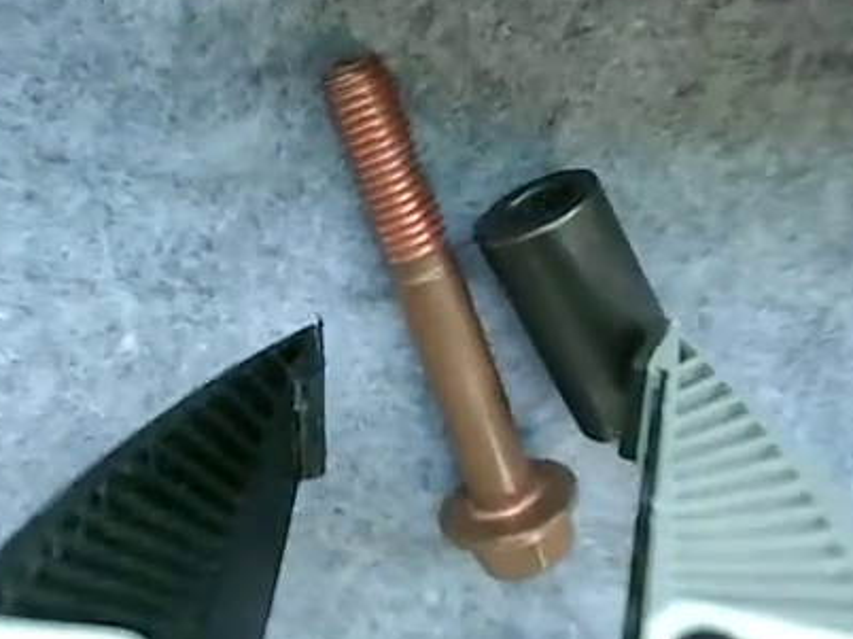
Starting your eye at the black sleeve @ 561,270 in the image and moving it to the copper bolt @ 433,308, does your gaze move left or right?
left

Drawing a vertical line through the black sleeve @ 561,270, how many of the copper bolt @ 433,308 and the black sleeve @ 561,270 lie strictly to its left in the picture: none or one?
one

